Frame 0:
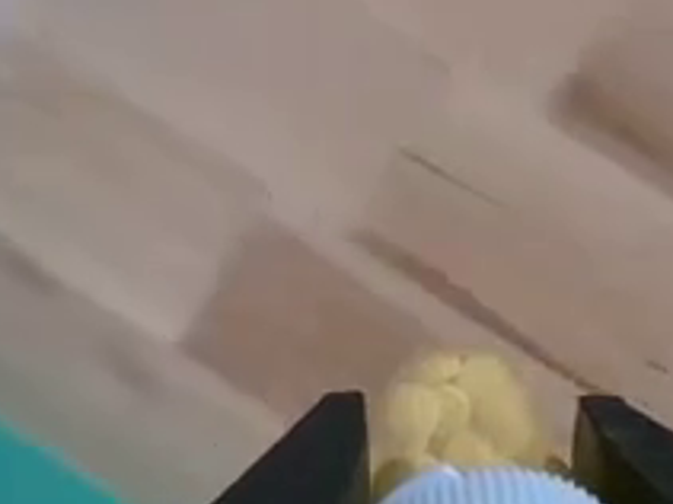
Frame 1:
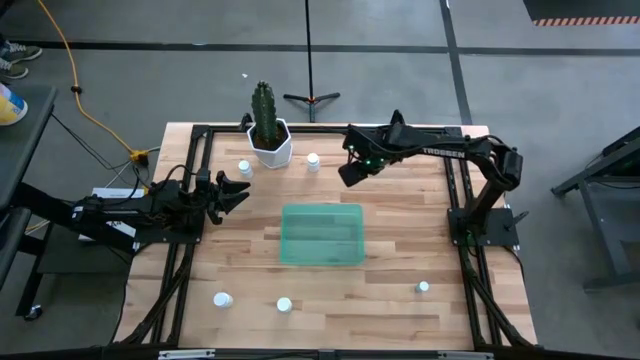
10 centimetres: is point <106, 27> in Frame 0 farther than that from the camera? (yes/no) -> yes
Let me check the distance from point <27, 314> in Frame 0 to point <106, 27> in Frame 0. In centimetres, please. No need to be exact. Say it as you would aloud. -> seven centimetres
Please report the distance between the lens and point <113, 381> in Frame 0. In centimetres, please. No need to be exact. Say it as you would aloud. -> twenty-five centimetres
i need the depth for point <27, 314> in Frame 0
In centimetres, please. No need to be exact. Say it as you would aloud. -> twenty-six centimetres
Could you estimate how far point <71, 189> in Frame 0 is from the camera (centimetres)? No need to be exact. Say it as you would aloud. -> twenty-five centimetres
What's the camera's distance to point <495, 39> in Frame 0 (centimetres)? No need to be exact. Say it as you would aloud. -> twenty-three centimetres
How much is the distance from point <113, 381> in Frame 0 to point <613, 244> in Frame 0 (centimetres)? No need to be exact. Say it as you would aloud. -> twelve centimetres
